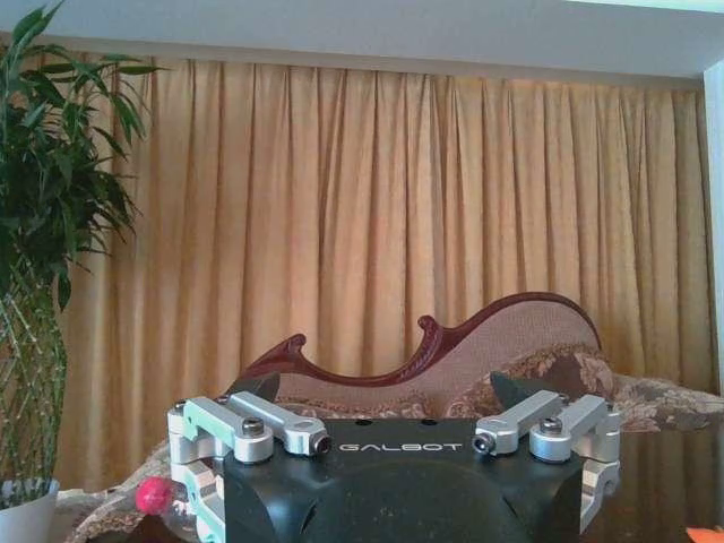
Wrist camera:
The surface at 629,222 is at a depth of 8.7 ft.
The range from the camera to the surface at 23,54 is 5.4 ft.
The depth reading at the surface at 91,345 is 7.4 ft.
